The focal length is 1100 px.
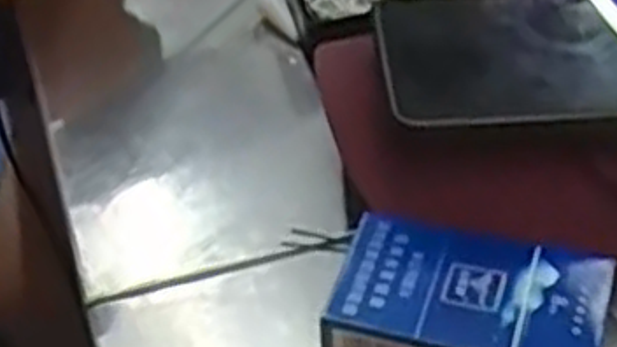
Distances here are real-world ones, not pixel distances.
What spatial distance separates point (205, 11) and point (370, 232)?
0.34m

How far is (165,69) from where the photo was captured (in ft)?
2.21

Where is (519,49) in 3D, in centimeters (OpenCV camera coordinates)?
(8.1, -4.7, 42.4)

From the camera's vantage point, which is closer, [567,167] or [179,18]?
[567,167]

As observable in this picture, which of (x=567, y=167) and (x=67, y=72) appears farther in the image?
(x=67, y=72)

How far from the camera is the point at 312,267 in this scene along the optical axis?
42.5cm

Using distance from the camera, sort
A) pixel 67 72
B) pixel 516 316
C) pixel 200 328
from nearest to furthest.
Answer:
pixel 516 316, pixel 200 328, pixel 67 72

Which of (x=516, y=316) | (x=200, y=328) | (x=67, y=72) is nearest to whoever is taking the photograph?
(x=516, y=316)

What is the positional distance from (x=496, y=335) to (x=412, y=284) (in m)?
0.04

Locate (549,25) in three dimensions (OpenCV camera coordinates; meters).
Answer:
(0.095, -0.058, 0.436)

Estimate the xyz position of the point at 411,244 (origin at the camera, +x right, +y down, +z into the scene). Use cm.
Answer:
(3.6, 2.5, 39.6)

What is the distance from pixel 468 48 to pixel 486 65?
0.01m

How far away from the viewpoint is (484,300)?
0.37m

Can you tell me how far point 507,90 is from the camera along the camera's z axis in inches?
16.09

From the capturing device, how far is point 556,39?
42.9cm

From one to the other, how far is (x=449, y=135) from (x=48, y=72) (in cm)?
30.9

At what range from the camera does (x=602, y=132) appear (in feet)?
1.29

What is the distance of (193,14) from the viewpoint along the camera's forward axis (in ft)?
2.30

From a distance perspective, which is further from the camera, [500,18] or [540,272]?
[500,18]

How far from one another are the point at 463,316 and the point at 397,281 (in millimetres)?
27

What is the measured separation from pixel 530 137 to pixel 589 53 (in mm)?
55

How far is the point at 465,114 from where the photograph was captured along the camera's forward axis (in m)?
0.40

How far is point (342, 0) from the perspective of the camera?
0.53 m
